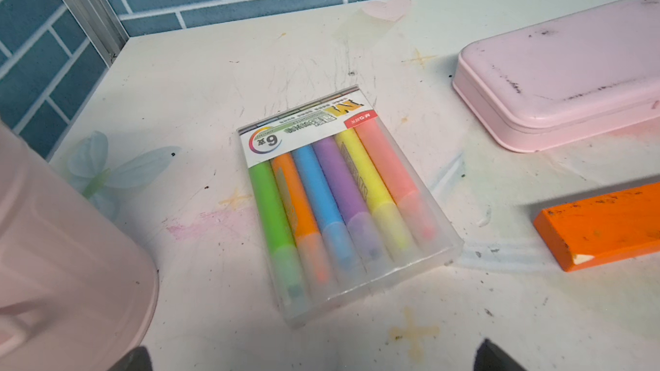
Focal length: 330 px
Which vertical adjustment, up or down in the camera picture, aims the jaws straight at the pink case at (x=624, y=64)? Judging by the wrist camera, the tool tip reaches alignment with the pink case at (x=624, y=64) by moving up.
Find: distance between gripper tips and the orange block at (x=647, y=220). From the end effector fingertips to the orange block at (x=647, y=220) it is 18 cm.
Along the approach axis only, how far from the fingertips to the pink case at (x=624, y=64)? Counting only the direction the gripper points, the pink case at (x=624, y=64) is ahead of the jaw tips by 14 cm.
